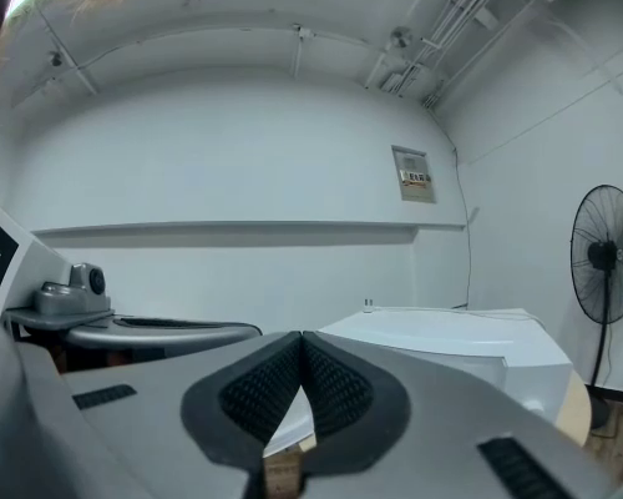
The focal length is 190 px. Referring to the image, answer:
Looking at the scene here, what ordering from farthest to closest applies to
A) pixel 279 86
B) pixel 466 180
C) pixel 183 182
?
pixel 466 180
pixel 279 86
pixel 183 182

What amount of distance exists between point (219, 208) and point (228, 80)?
131.4 cm

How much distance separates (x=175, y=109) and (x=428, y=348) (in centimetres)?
213.0

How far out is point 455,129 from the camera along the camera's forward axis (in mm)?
1599

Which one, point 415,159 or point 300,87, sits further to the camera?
point 415,159

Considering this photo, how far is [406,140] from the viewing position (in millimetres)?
1595

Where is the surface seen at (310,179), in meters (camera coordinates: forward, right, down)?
(1.329, -0.003, -0.518)

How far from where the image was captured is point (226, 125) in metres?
1.240

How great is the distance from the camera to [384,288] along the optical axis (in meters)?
1.507

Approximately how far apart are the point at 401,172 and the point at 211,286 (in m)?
1.846

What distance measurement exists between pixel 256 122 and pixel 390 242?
1.505 meters

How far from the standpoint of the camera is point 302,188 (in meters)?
1.307

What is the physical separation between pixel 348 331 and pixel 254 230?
43.81 inches

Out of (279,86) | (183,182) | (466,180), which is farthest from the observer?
(466,180)

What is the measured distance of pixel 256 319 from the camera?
1.267 metres

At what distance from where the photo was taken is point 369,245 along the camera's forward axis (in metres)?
1.523

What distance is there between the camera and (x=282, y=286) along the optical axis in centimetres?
133.5

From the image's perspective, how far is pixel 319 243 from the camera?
143.0 centimetres

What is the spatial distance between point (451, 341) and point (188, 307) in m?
1.454

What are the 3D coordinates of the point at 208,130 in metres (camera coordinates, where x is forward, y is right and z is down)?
(1.206, -0.807, -0.933)

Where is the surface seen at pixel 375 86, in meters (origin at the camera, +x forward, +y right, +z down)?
(1.626, 0.732, -1.795)

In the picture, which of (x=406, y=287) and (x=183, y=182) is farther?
(x=406, y=287)

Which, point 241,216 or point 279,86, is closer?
point 241,216
